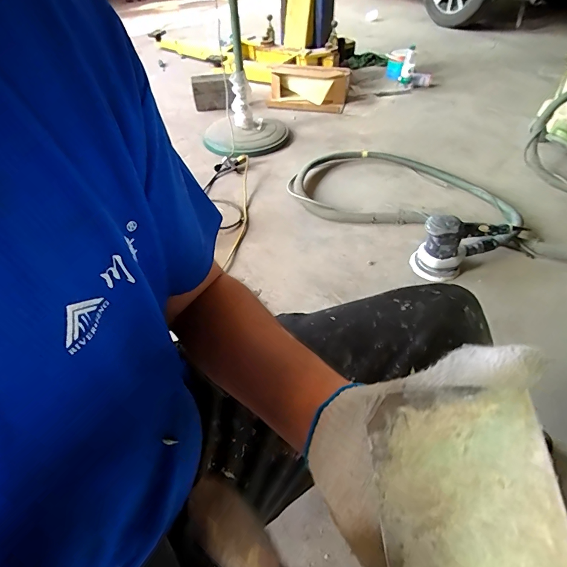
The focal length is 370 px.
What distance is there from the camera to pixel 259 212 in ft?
4.67

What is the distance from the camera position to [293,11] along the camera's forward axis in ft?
6.81

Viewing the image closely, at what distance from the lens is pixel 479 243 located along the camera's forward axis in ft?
3.61

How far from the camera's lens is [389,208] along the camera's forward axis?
1.35 m

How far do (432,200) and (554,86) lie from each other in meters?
1.38

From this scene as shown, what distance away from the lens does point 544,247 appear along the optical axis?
1.17 m

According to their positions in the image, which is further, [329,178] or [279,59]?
[279,59]

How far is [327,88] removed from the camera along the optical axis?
6.528 feet

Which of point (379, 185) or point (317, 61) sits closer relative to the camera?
point (379, 185)

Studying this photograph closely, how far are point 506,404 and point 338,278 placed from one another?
3.221 feet

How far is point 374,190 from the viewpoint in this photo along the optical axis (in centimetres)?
144.1

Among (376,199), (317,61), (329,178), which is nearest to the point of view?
(376,199)

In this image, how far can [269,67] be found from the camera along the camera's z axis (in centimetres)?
207.0

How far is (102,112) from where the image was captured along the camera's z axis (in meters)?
0.19

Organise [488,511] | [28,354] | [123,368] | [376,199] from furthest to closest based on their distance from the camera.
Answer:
1. [376,199]
2. [123,368]
3. [28,354]
4. [488,511]

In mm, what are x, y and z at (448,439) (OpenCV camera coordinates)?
(75, 71, 166)

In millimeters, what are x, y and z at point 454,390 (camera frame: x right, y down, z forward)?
(79, 50, 169)

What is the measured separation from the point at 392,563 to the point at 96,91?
26.7cm

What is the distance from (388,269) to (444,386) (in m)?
1.02

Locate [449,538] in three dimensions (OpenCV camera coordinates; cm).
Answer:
(7.1, 10.9, 15.7)

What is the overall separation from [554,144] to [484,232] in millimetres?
925

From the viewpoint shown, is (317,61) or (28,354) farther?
(317,61)

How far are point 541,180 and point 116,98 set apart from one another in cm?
166.0
